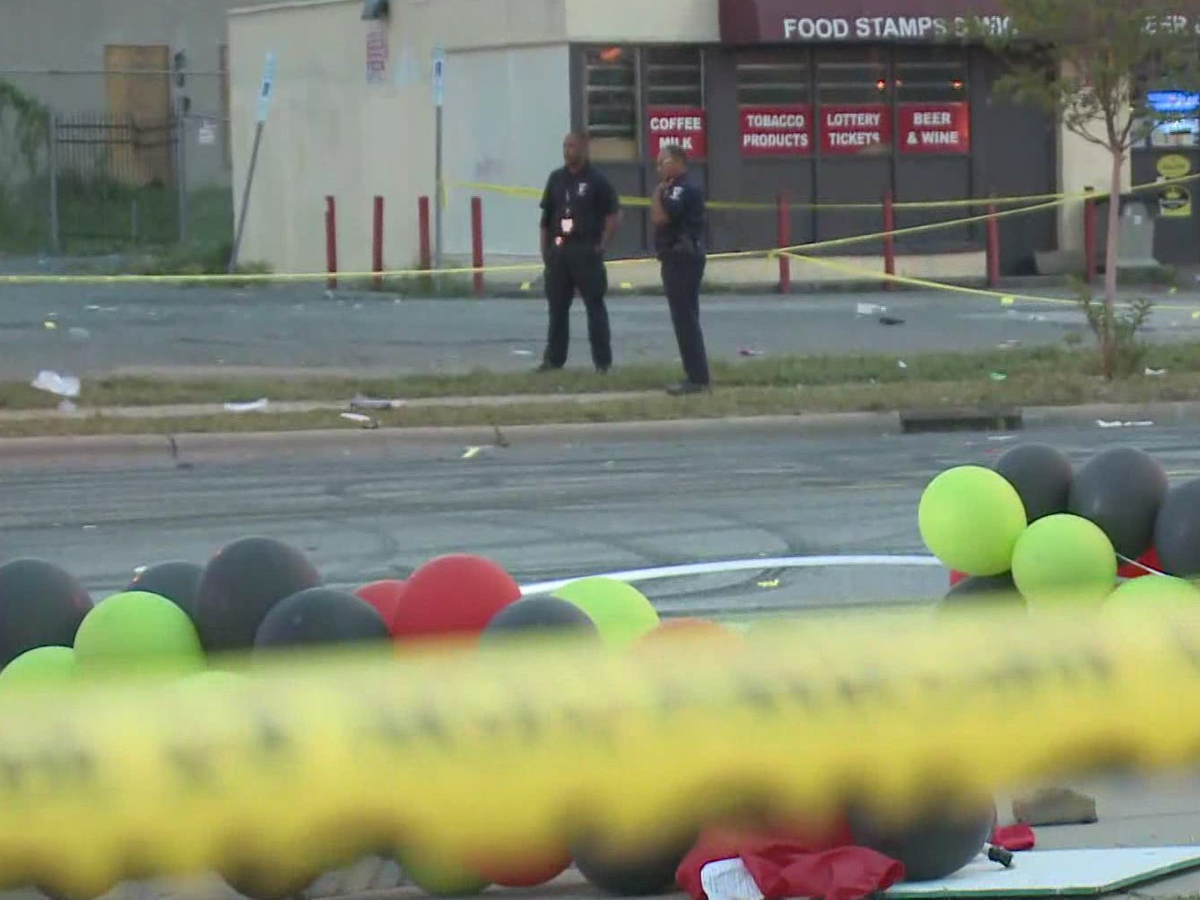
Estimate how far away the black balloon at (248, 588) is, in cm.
1119.5
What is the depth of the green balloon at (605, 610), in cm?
1140.6
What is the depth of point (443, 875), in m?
9.680
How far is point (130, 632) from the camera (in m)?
10.945
